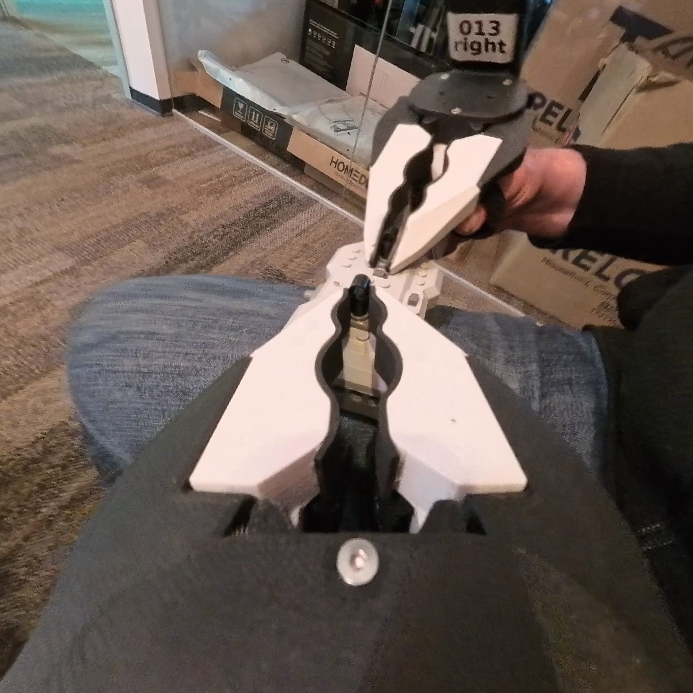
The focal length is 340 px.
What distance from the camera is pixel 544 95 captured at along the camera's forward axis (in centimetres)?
140.1

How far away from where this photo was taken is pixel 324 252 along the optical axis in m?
1.25

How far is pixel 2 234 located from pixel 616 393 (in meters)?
1.40

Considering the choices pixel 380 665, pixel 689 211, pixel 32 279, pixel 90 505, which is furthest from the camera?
pixel 32 279

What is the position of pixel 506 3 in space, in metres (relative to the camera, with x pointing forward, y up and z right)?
(0.164, 0.184, 0.086)

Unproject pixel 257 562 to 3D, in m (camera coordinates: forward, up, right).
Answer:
(0.052, -0.031, -0.012)

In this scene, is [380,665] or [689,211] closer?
[380,665]

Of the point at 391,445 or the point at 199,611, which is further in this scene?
the point at 391,445

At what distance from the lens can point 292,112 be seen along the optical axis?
1.29 metres

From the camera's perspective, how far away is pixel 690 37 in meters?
1.10

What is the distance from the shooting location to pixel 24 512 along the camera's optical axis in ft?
2.17

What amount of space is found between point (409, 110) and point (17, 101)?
191.4cm

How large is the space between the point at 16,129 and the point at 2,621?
1523mm

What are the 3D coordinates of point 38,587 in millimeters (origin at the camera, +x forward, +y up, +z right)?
(611, -390, -502)

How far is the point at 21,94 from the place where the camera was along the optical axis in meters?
1.36

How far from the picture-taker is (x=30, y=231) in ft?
3.29

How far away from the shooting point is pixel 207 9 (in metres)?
1.36

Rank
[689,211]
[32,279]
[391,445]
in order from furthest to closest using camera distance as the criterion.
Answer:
[32,279]
[689,211]
[391,445]

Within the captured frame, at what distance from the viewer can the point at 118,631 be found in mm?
47

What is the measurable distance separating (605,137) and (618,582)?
1.24 m

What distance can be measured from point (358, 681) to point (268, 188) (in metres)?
1.56

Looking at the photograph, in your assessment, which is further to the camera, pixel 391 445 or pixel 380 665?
pixel 391 445

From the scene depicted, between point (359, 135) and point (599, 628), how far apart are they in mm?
1576
